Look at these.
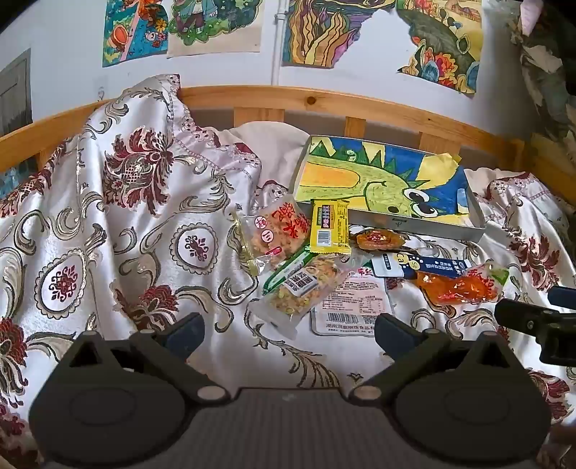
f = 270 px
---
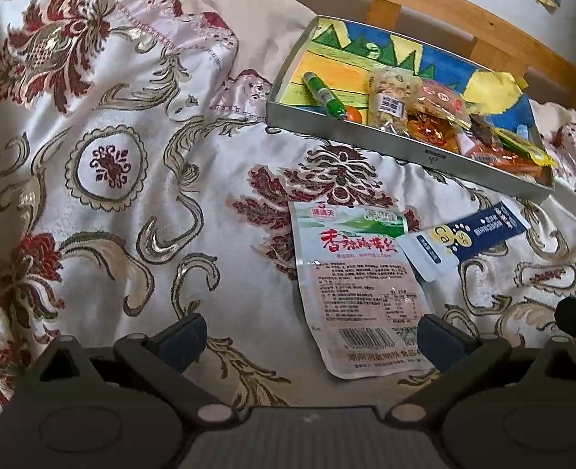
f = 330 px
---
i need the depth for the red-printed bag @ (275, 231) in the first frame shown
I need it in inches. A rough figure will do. 13 inches
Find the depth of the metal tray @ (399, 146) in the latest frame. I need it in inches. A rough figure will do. 12 inches
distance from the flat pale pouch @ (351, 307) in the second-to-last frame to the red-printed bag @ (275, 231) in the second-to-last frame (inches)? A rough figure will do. 5 inches
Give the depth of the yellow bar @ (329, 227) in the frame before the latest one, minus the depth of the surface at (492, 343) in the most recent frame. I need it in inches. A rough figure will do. 11 inches
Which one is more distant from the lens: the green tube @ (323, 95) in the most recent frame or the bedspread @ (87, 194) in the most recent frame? the green tube
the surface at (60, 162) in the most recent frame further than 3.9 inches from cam yep
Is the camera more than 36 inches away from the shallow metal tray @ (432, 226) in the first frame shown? nope
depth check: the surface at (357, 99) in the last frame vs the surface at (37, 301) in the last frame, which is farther the surface at (357, 99) in the last frame
